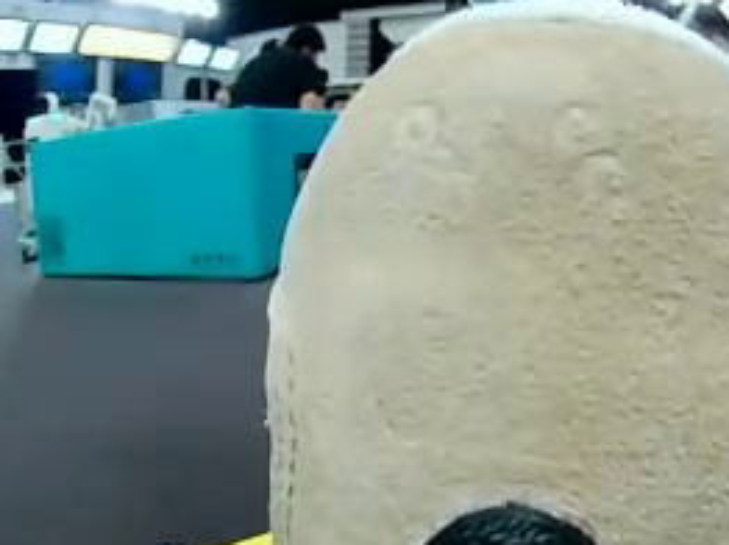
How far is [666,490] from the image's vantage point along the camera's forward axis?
47mm

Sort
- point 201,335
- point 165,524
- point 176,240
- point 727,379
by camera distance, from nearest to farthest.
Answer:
point 727,379 → point 165,524 → point 201,335 → point 176,240

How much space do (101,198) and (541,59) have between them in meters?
0.55

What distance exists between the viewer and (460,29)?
0.06 meters

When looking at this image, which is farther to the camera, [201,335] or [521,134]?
[201,335]

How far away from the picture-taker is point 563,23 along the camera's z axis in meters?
0.06

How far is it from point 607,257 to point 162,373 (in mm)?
286

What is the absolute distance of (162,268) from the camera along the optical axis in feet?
1.70

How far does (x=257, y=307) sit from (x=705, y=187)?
0.38 m

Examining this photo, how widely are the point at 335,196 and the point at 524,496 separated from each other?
0.04m

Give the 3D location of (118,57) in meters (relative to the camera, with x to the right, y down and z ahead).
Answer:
(-2.804, -2.246, 5.696)

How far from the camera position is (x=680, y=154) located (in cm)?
5.4

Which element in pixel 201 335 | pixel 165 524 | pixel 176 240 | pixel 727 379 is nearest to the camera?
pixel 727 379

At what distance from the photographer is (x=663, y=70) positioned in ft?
0.18

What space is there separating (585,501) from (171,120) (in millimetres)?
496

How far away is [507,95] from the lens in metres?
0.06

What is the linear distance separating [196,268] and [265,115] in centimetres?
14.1

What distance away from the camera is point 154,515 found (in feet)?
0.58

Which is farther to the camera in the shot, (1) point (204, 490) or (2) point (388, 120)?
(1) point (204, 490)

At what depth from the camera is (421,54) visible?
6.5cm

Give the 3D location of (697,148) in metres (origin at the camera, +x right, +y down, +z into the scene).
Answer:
(0.034, -0.014, 0.053)

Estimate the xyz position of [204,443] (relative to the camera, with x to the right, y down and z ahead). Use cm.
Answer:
(-6.8, 6.6, 22.6)

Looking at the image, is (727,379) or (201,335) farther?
(201,335)
